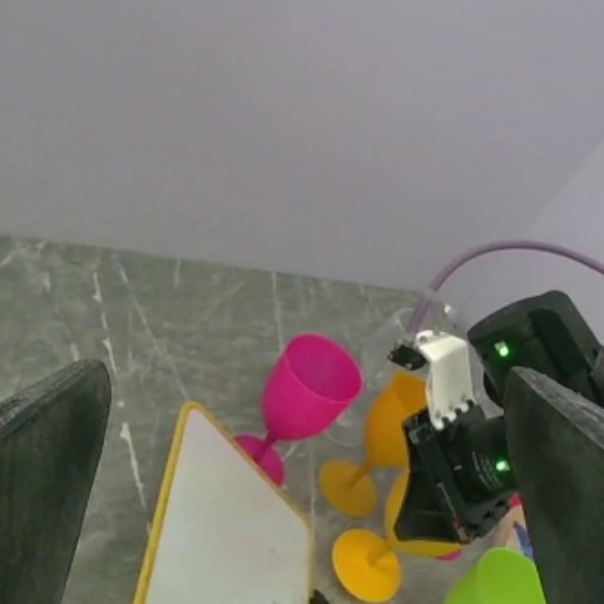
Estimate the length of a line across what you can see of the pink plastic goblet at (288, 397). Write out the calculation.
Actual size: about 7.2 cm
Endpoints: (269, 380), (325, 429)
Apparent size = sqrt((325 - 269)^2 + (429 - 380)^2) = 74 px
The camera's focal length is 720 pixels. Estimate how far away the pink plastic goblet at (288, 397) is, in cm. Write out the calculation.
Distance from the camera = focal length * actual size / apparent size = 720 * 7.2 / 74 = 70.1 cm
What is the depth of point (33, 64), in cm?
70.6
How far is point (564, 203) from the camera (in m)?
1.088
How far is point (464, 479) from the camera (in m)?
0.517
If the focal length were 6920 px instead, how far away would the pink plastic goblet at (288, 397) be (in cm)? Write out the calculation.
Distance from the camera = focal length * actual size / apparent size = 6920 * 7.2 / 74 = 673.3 cm
